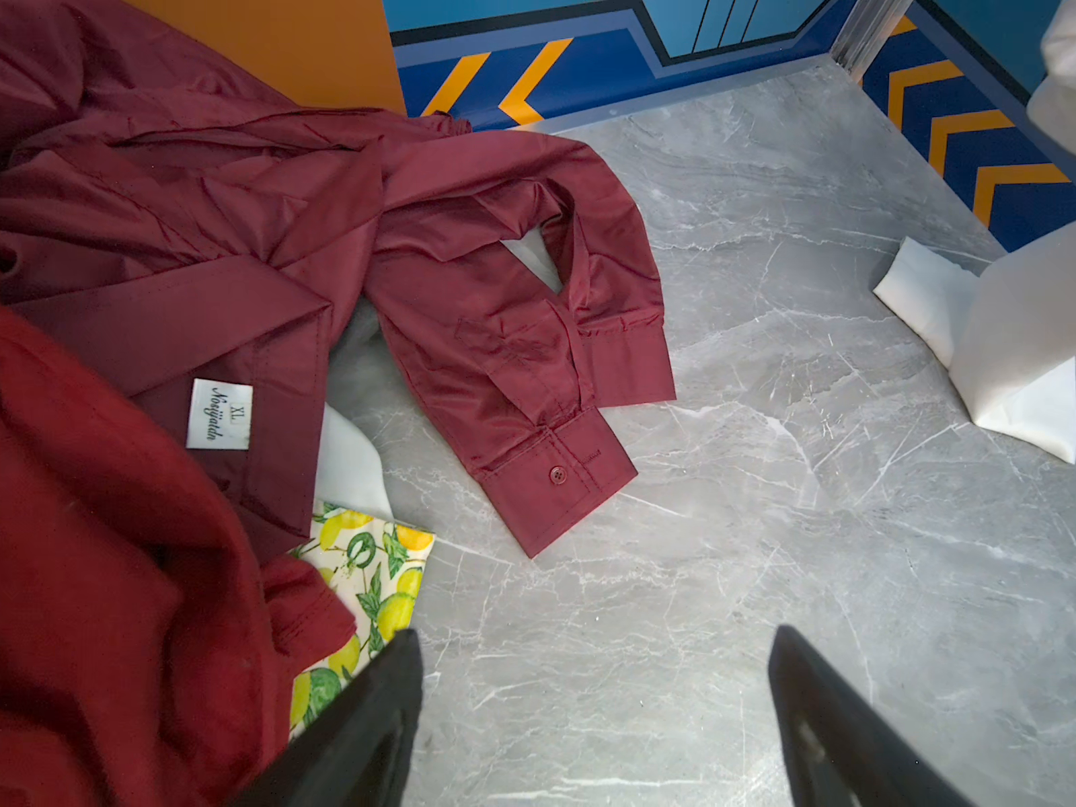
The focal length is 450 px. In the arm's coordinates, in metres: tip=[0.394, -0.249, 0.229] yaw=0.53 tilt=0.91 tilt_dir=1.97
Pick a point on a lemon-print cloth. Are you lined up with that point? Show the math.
Lemon-print cloth: pixel (370, 553)
Going straight down, the gripper lands at: (540, 634)
Offset right in the picture: about -0.104 m
Offset up in the picture: about 0.042 m
Picture right, in the arm's axes = (cos(yaw), sin(yaw)) = (cos(0.53), sin(0.53)) = (0.863, 0.506)
Picture up, in the arm's axes = (-sin(yaw), cos(yaw)) = (-0.506, 0.863)
Move = offset right * picture right + offset up * picture up = -0.104 * (0.863, 0.506) + 0.042 * (-0.506, 0.863) = (-0.111, -0.016) m
New position = tip + move = (0.394, -0.249) + (-0.111, -0.016) = (0.283, -0.265) m
Distance to move = sqrt((-0.111)^2 + (-0.016)^2) = 0.112 m
Lined up (within 0.02 m)? 0.112 >= 0.02, so no
